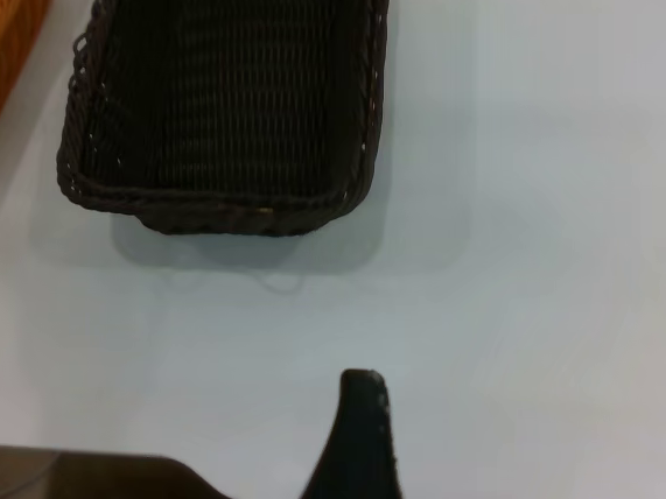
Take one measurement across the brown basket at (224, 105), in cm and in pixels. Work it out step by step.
Actual span ≈ 20.3 cm
Opposite edges: (70, 84), (381, 88)
Apparent span = √((381 - 70)² + (88 - 84)²) = 311 px
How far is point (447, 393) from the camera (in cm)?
45.1
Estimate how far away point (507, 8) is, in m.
0.564
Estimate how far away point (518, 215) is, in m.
0.493
